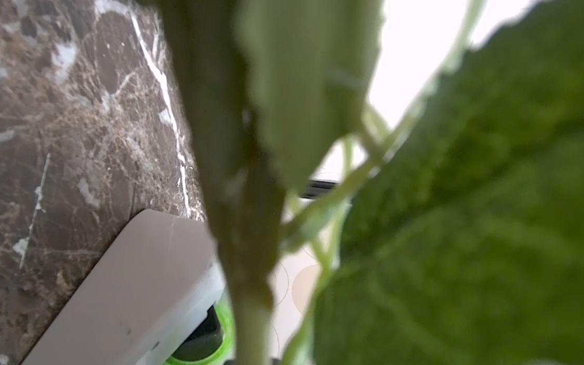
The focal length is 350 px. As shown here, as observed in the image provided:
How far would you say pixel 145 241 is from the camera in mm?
146

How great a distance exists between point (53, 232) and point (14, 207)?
0.063 feet

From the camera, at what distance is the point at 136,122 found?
156 millimetres

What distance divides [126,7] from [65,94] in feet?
0.169

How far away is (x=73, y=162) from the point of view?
0.117 m

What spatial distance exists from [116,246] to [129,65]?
0.074 metres

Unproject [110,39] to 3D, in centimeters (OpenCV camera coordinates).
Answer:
(-7.3, -5.3, 13.1)

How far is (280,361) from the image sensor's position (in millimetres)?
92

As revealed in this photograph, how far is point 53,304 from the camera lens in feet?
0.372

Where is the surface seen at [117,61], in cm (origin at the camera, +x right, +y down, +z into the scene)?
(-7.3, -4.7, 13.7)

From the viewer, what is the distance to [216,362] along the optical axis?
0.439 feet

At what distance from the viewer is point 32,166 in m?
0.100

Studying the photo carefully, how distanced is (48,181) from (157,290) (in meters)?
0.052

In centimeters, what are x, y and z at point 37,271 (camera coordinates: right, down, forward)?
(-8.4, 2.7, 10.6)

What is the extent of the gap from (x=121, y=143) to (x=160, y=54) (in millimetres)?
53

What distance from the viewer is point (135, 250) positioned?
0.141 m

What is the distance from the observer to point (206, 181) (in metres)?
0.068
